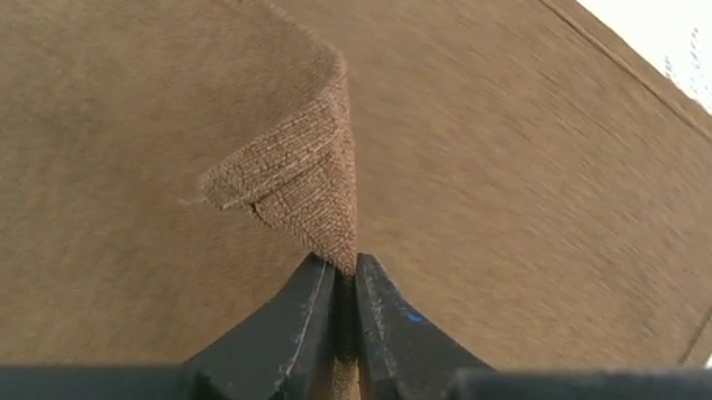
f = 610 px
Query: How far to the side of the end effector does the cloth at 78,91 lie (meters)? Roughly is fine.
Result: 0.10 m left.
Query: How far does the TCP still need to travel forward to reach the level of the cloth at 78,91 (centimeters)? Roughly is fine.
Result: Around 9 cm to go.
